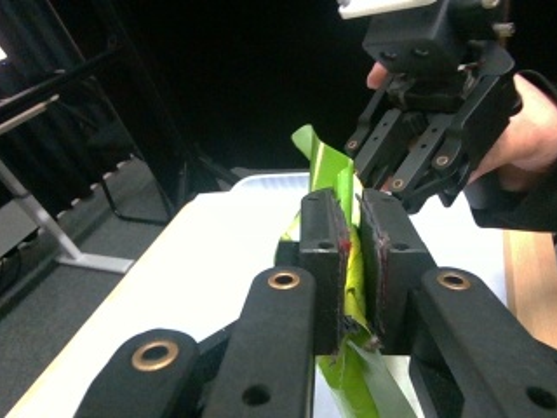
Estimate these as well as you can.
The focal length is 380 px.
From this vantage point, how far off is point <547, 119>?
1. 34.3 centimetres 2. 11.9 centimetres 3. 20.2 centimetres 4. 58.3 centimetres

3. 20.2 centimetres

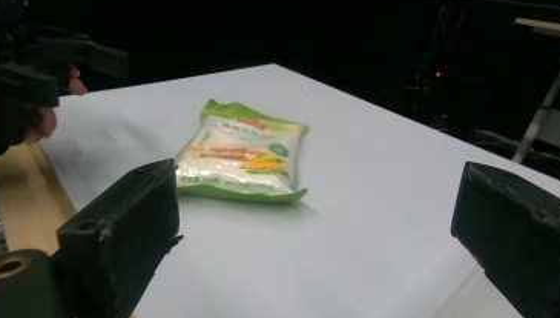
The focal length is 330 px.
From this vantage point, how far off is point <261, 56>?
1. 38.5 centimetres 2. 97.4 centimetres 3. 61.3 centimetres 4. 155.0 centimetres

4. 155.0 centimetres

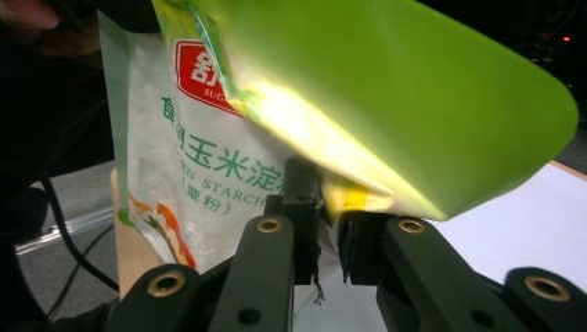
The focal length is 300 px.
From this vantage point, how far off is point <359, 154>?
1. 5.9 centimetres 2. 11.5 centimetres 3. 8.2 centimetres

3. 8.2 centimetres

